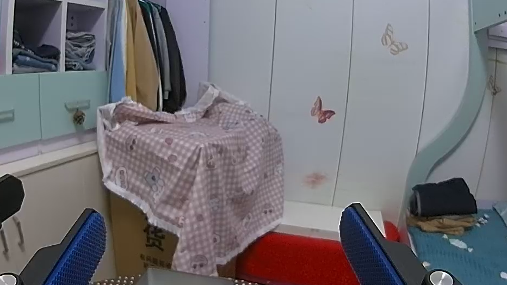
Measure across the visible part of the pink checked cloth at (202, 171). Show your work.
Real span ≈ 72.6 cm
Edge pixels: (150, 109), (257, 238)
Apparent span = √((257 − 150)² + (238 − 109)²) = 168 px
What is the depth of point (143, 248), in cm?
127.3
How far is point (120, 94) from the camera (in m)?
1.387
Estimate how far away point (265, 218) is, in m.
1.487
